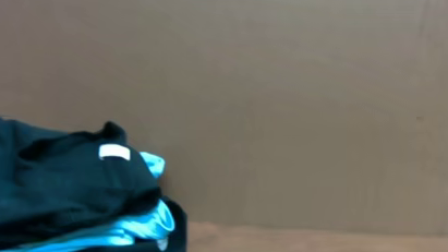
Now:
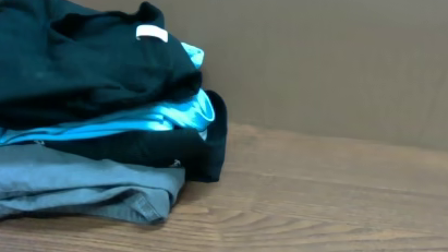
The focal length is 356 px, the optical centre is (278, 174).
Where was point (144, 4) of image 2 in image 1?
[108, 124]
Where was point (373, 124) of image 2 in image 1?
[327, 215]
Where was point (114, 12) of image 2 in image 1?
[80, 132]
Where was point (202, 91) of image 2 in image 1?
[162, 202]
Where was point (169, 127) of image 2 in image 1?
[130, 240]
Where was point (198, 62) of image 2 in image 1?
[159, 171]
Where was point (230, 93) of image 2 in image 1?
[191, 193]
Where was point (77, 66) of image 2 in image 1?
[42, 191]
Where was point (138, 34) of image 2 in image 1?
[102, 154]
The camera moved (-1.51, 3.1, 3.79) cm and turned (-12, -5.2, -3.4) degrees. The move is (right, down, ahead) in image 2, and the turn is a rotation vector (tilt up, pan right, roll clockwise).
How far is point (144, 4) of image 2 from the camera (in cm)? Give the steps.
Same point in image 1: (108, 124)
Lens distortion: small
Corrected for the turn = (108, 124) rotated by (12, 5.2, 3.4) degrees = (144, 39)
Shift in y = 39 - 4 = 35 px
Pixels from centre = 39 - 174 = -135 px
Depth = (focal length * move down - pixels from centre * move ahead) / shift = (356 * 3.1 - (-135) * 3.79) / 35 = (1103.6 - (-511.65)) / 35 = 1615.25 / 35 = 46.1 cm
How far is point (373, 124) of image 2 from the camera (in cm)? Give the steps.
Same point in image 1: (327, 215)
Lens distortion: small
Corrected for the turn = (327, 215) rotated by (12, 5.2, 3.4) degrees = (360, 144)
Shift in y = 144 - 124 = 20 px
Pixels from centre = 144 - 174 = -30 px
Depth = (focal length * move down - pixels from centre * move ahead) / shift = (356 * 3.1 - (-30) * 3.79) / 20 = (1103.6 - (-113.7)) / 20 = 1217.3 / 20 = 60.9 cm
